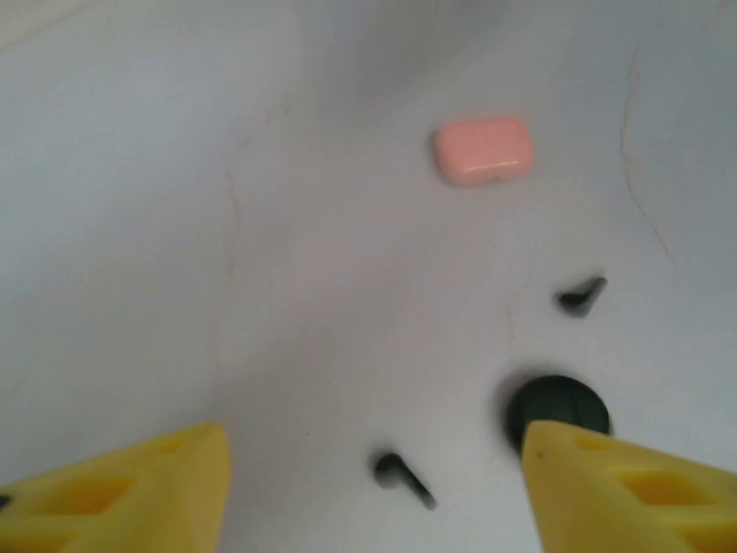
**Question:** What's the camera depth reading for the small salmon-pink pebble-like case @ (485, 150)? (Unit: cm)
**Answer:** 28.1

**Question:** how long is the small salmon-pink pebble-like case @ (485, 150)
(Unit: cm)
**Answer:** 5.9

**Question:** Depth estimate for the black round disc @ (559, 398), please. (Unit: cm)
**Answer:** 21.4

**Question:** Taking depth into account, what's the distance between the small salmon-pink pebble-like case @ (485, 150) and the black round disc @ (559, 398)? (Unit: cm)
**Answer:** 15.3

